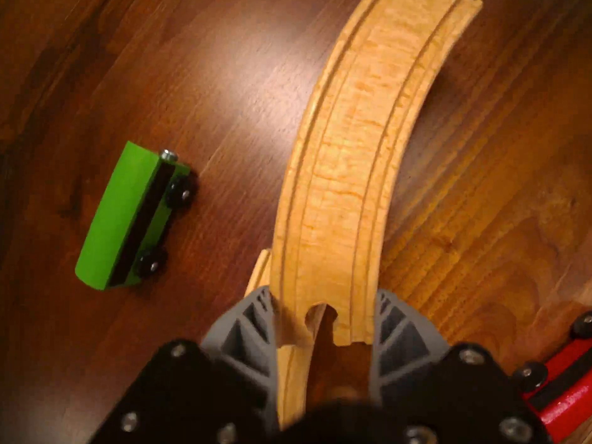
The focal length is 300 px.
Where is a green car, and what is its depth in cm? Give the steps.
Pixel: (148, 184)
Opposite edges: (108, 287), (168, 150)
Apparent size = √((168 − 108)² + (287 − 150)²) = 150 px
Actual size ≈ 7.4 cm
Depth = focal length × actual size ÷ apparent size = 300 × 7.4 ÷ 150 = 14.8 cm
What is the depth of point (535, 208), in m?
0.150
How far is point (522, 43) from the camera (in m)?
0.155
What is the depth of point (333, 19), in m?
0.167
